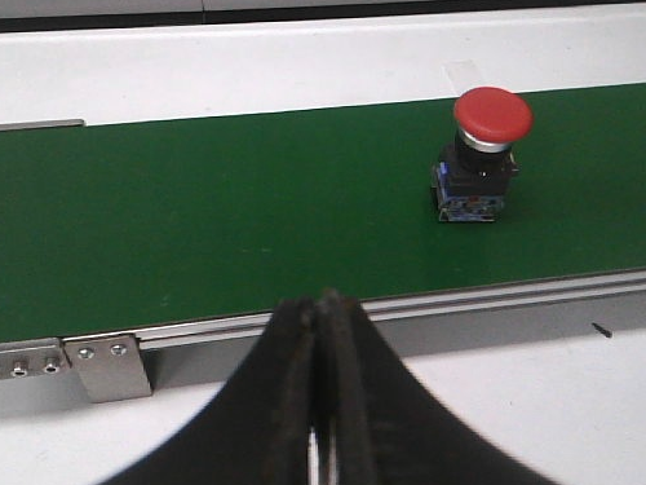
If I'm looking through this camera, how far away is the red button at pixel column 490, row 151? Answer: Looks like 324 mm.
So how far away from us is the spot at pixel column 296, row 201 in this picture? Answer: It's about 371 mm away.
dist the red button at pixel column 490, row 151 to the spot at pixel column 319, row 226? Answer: The distance is about 102 mm.
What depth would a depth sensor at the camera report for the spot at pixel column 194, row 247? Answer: 348 mm or so.
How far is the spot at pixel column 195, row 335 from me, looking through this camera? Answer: 329 mm, roughly.
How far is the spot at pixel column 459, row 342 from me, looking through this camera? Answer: The depth is 403 mm.
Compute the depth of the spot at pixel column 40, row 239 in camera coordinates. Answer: About 346 mm.
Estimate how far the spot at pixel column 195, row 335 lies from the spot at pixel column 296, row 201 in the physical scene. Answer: About 97 mm apart.
